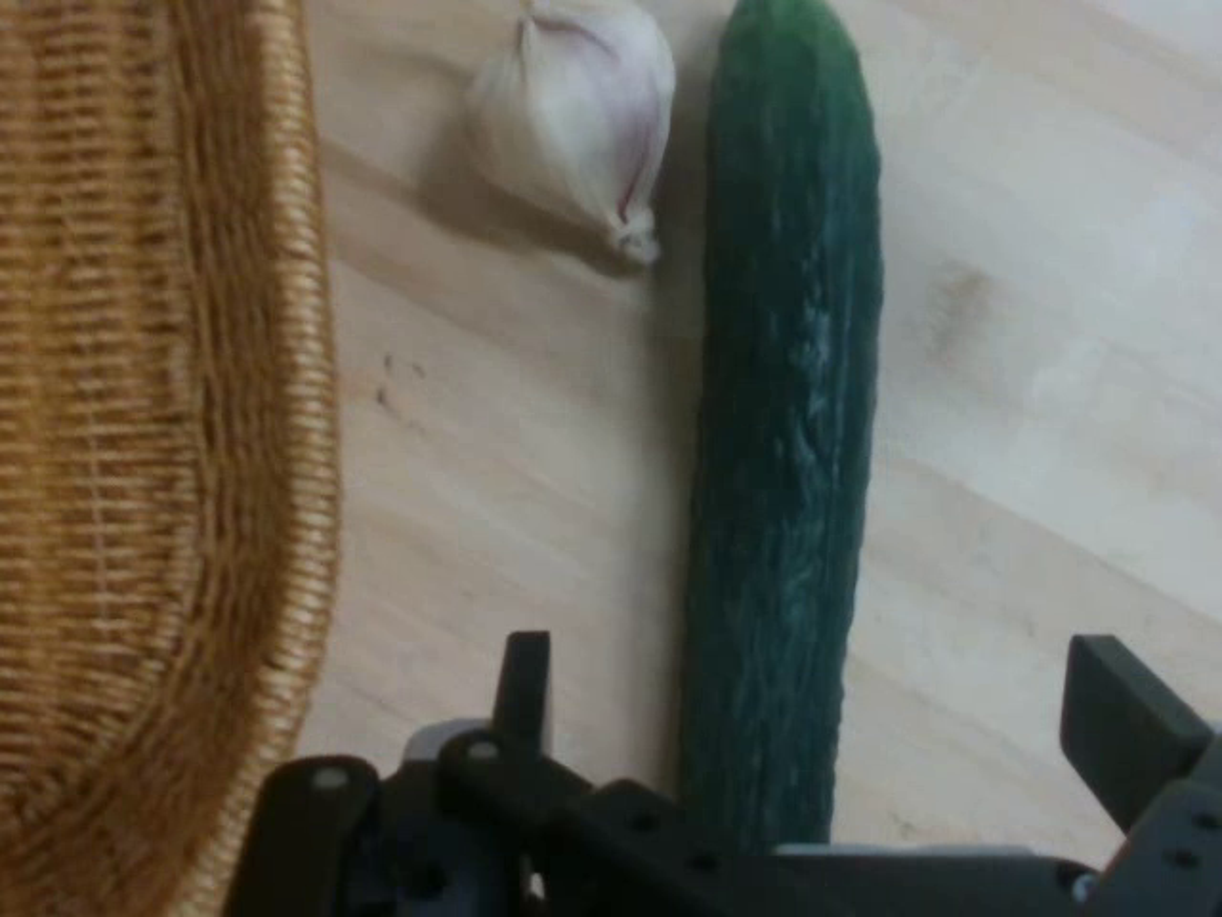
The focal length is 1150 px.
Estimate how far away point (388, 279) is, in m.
0.28
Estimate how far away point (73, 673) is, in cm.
26.3
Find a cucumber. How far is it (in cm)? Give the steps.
Location: (791, 249)
Edges: (702, 422), (870, 430)
Size in pixels = √((870 - 702)² + (430 - 422)²) = 168 px
True size ≈ 3.6 cm
Depth = focal length · true size / size in pixels = 1150 · 3.6 / 168 = 24.6 cm
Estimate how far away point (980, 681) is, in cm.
27.1
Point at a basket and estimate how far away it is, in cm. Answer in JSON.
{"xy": [167, 386], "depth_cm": 26.8}
